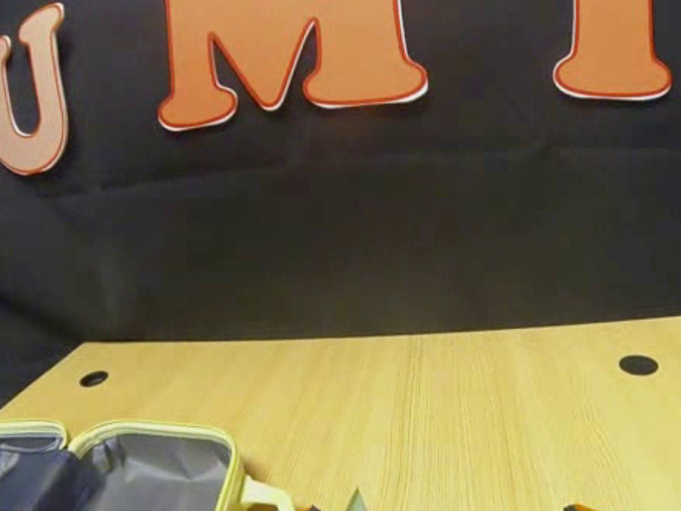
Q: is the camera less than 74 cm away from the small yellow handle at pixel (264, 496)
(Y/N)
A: Y
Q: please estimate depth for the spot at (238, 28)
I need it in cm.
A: approximately 55.6 cm
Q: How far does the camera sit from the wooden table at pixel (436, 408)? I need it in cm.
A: approximately 56.0 cm
